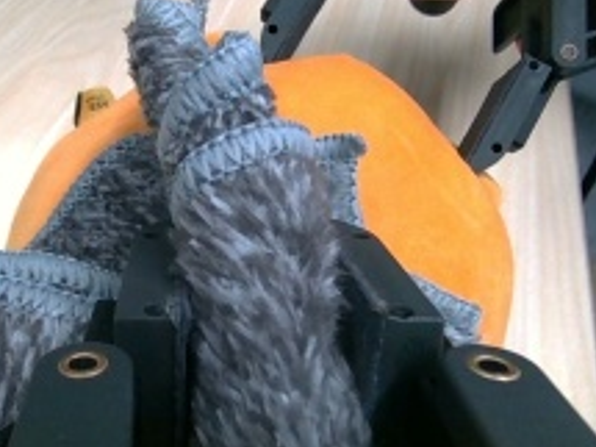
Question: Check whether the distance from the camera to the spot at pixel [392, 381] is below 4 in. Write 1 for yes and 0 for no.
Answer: 1

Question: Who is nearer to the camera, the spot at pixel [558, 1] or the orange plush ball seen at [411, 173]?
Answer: the orange plush ball seen at [411, 173]

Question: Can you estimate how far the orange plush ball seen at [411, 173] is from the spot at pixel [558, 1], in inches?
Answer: 3.3 in

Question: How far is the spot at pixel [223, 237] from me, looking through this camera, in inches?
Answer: 3.1 in

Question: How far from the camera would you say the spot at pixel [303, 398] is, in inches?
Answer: 2.9 in

